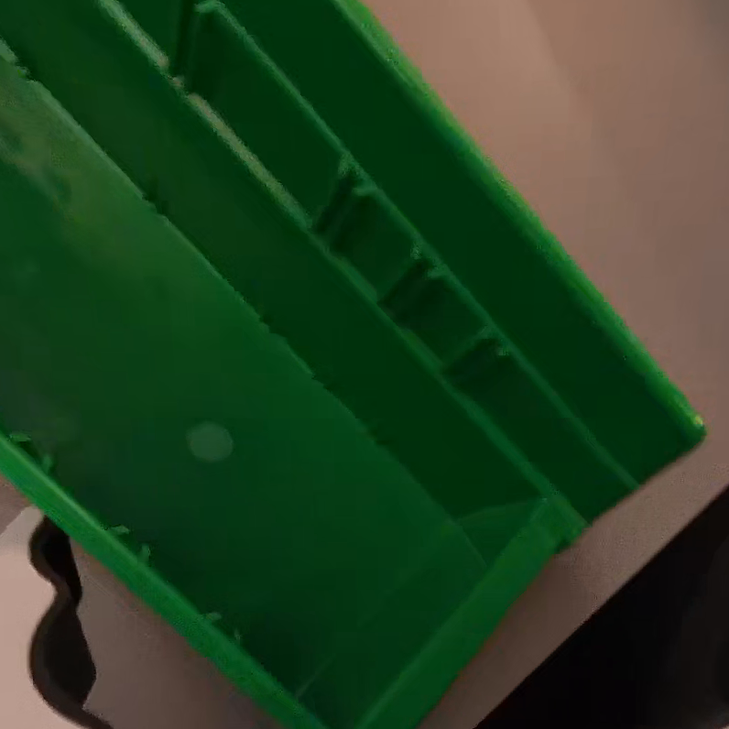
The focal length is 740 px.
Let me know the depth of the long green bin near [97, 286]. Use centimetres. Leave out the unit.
21.1
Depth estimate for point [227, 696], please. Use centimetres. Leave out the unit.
19.9
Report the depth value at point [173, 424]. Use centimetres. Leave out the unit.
20.6
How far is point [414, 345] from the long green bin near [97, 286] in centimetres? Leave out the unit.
8.6
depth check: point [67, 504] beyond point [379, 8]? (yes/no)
no
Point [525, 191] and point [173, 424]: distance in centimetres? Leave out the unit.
15.9
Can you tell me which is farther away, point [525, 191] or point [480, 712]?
point [525, 191]
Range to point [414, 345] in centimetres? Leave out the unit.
19.2
